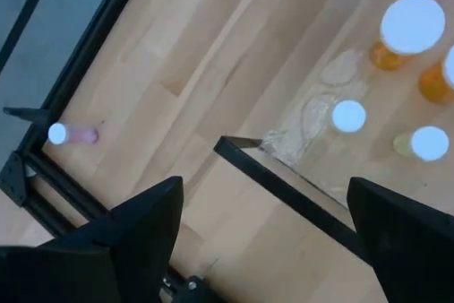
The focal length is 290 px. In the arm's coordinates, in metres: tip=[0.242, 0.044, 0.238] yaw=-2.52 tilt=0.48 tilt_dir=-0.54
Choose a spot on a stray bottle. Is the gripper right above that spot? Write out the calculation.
Stray bottle: at (413, 19)
Going straight down, the gripper lands at: (278, 186)
Offset right in the picture: about 0.103 m
Offset up in the picture: about 0.128 m
Picture right, in the arm's axes = (cos(yaw), sin(yaw)) = (cos(-2.52), sin(-2.52)) = (-0.813, -0.582)
Picture up, in the arm's axes = (-sin(yaw), cos(yaw)) = (0.582, -0.813)
Move = offset right * picture right + offset up * picture up = 0.103 * (-0.813, -0.582) + 0.128 * (0.582, -0.813) = (-0.009, -0.164) m
Target = tip + move = (0.242, 0.044) + (-0.009, -0.164) = (0.233, -0.120) m
Length of the move = sqrt((-0.009)^2 + (-0.164)^2) = 0.164 m
Lined up (within 0.02 m)? 0.164 >= 0.02, so no
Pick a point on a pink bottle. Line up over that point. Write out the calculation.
Pink bottle: at (65, 134)
Going straight down, the gripper lands at: (278, 186)
Offset right in the picture: about -0.271 m
Offset up in the picture: about 0.055 m
Picture right, in the arm's axes = (cos(yaw), sin(yaw)) = (cos(-2.52), sin(-2.52)) = (-0.813, -0.582)
Picture up, in the arm's axes = (-sin(yaw), cos(yaw)) = (0.582, -0.813)
Move = offset right * picture right + offset up * picture up = -0.271 * (-0.813, -0.582) + 0.055 * (0.582, -0.813) = (0.252, 0.113) m
Target = tip + move = (0.242, 0.044) + (0.252, 0.113) = (0.494, 0.157) m
Length of the move = sqrt(0.252^2 + 0.113^2) = 0.276 m
Already lined up (within 0.02 m)? 0.276 >= 0.02, so no
